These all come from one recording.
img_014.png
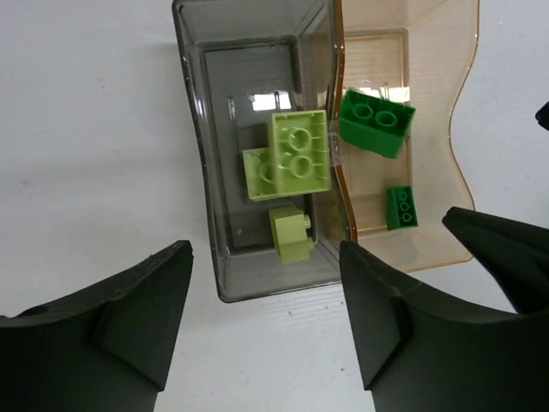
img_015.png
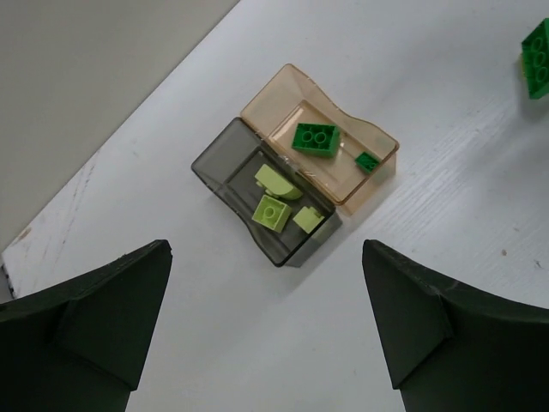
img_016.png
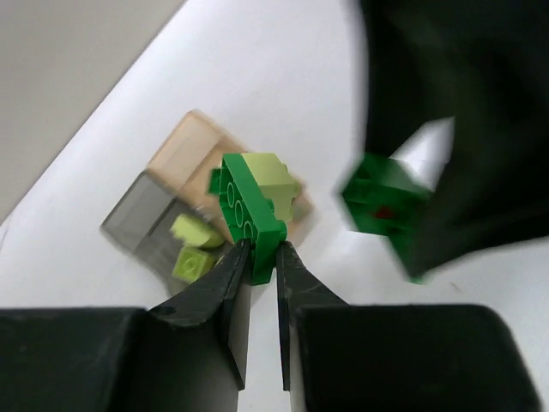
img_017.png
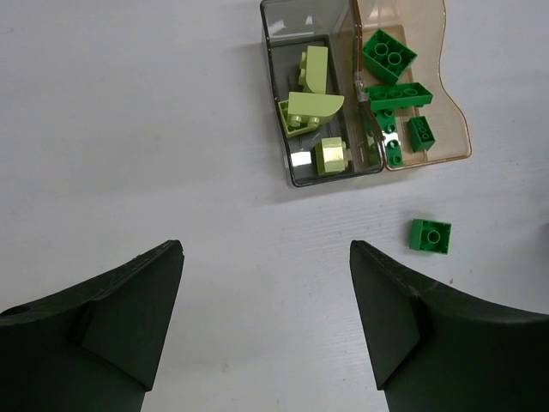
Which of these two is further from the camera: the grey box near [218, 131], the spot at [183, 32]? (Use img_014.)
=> The grey box near [218, 131].
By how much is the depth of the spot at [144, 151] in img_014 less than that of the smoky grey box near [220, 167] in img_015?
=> 18.1 cm.
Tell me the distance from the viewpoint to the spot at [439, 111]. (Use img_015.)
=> 36.1 cm.
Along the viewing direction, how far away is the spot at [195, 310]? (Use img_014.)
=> 25.6 cm.
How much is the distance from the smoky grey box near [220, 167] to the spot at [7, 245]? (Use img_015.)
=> 42.4 cm.
